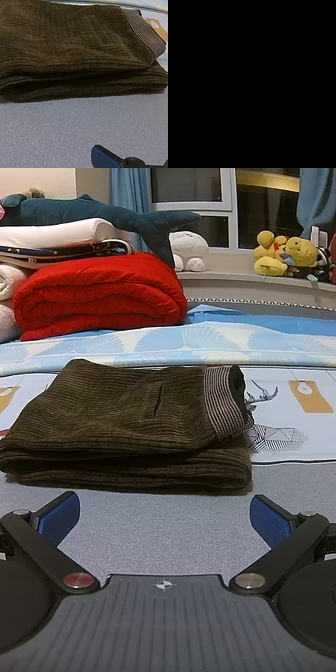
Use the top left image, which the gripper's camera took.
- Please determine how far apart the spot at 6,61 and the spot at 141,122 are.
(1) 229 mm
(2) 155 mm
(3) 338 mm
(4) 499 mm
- (1) 229 mm
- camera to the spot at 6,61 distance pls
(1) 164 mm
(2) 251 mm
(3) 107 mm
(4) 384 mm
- (2) 251 mm
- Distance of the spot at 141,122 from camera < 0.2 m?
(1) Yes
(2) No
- (2) No
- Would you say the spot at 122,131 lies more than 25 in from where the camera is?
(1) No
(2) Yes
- (1) No
